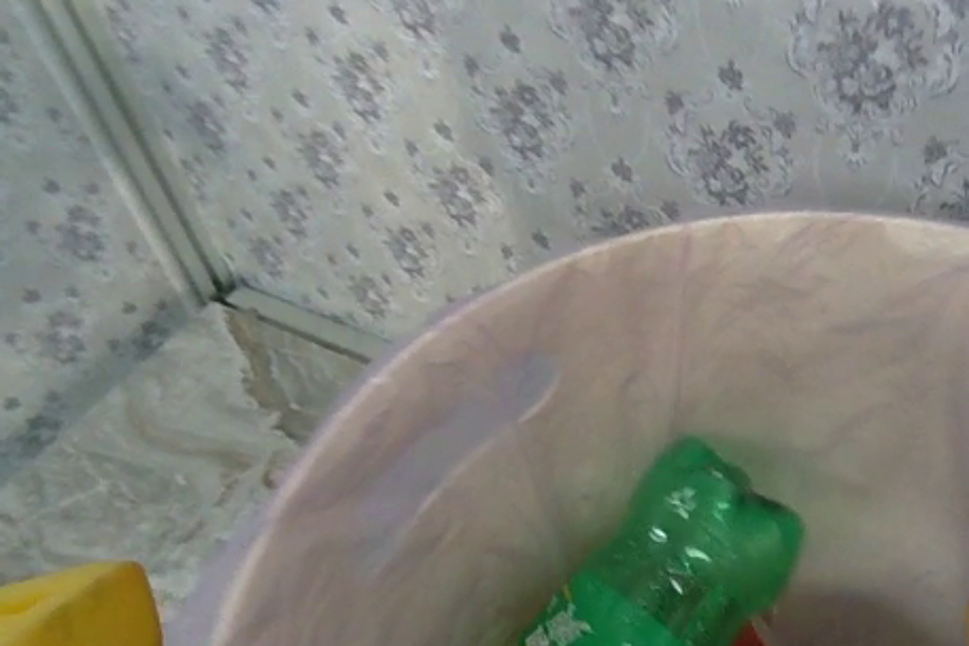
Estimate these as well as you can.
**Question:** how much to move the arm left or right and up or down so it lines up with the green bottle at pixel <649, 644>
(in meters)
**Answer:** 0.030 meters right and 0.150 meters down to line up with the green bottle at pixel <649, 644>.

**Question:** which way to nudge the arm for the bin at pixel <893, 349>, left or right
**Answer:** I'd say right.

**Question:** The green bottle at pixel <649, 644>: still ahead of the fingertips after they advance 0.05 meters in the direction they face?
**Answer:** Yes

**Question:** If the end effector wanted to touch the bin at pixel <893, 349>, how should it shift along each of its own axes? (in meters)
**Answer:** In gripper coordinates, the offset from the fingertips to the bin at pixel <893, 349> is 0.110 meters right, 0.063 meters down and 0.166 meters forward.

